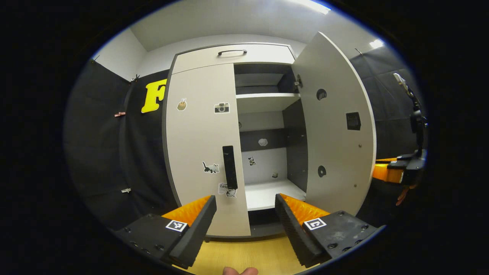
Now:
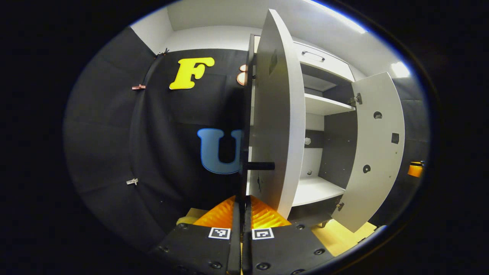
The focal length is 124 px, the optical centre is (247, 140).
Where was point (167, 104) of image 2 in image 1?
[142, 126]
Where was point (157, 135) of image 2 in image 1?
[139, 151]
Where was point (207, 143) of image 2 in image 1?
hidden
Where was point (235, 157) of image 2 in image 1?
hidden
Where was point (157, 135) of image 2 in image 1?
[139, 152]
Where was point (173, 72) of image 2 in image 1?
[143, 97]
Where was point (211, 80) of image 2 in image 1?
hidden
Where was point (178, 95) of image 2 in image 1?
[149, 117]
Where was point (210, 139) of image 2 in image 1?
hidden
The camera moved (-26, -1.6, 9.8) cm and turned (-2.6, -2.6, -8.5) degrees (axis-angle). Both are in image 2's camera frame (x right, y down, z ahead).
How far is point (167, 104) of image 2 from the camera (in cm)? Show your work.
In image 1: (142, 126)
Lens distortion: too large to triangulate
Depth by eye ≈ 63.7 cm
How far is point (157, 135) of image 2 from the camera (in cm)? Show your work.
In image 1: (139, 152)
Lens distortion: too large to triangulate
Depth by eye ≈ 64.0 cm
